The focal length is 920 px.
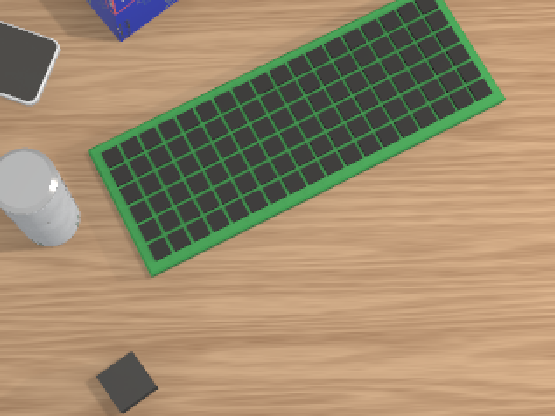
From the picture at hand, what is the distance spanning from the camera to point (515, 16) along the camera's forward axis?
891 millimetres

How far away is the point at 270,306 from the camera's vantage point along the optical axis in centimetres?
80.9

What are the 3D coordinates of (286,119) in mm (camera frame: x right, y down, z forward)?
(8, -80, 833)

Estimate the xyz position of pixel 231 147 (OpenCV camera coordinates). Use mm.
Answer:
(-41, -54, 823)

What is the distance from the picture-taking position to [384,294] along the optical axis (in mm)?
819

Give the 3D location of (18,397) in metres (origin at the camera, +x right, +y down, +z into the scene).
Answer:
(-0.223, 0.164, 0.773)

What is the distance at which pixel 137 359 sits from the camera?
2.519 feet

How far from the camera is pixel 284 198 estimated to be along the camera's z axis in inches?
32.22

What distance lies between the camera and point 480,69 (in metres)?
0.86

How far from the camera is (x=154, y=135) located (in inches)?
32.30

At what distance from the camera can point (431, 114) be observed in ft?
2.77

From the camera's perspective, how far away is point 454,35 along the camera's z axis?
0.86m
